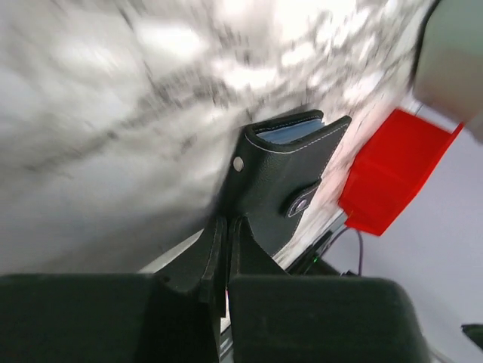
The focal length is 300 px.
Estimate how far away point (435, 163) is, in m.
0.338
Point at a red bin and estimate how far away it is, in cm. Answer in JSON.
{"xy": [396, 162], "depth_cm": 35.0}
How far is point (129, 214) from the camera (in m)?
0.101
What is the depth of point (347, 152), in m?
0.311
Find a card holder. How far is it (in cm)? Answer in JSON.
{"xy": [272, 181], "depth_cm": 13.4}
